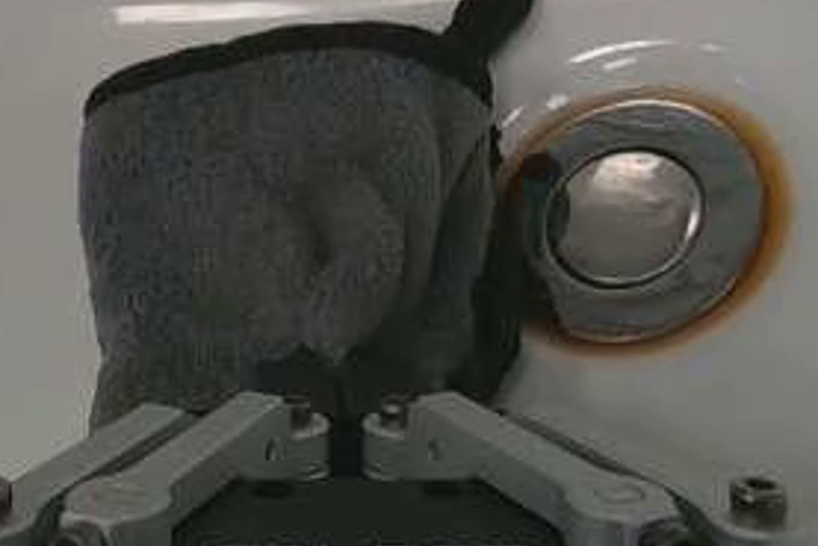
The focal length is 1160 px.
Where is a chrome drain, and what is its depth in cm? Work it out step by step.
Pixel: (651, 202)
Edge pixels: (530, 219), (766, 219)
Span in pixels = 766 − 530 = 236 px
Real span ≈ 5.0 cm
Depth = focal length × real span ÷ span in pixels = 1160 × 5.0 ÷ 236 = 24.6 cm
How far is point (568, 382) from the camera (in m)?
0.239
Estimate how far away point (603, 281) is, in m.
0.246
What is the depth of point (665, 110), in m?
0.255
